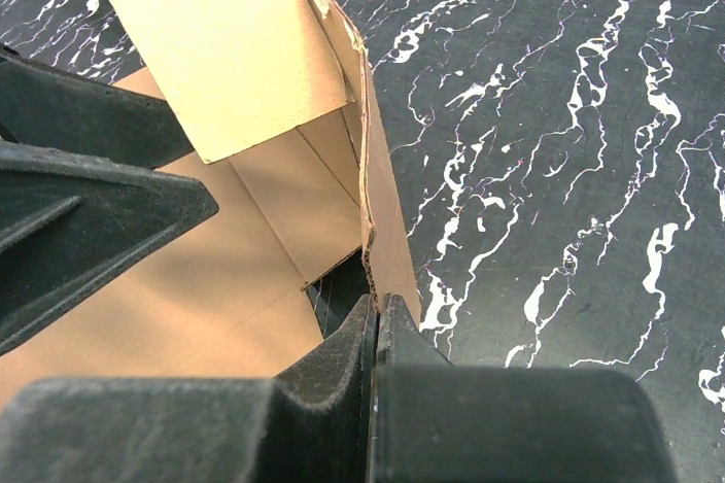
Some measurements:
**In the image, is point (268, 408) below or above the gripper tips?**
below

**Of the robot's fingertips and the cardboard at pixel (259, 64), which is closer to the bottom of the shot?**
the robot's fingertips

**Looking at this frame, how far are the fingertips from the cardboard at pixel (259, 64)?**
~88 millimeters

